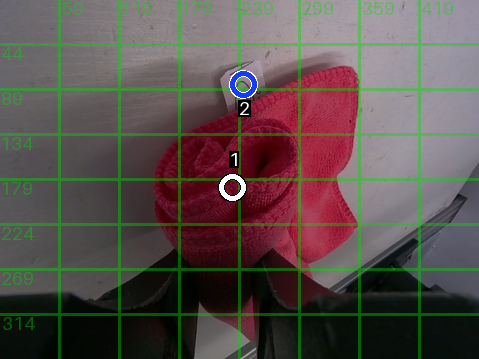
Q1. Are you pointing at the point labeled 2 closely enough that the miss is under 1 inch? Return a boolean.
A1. false

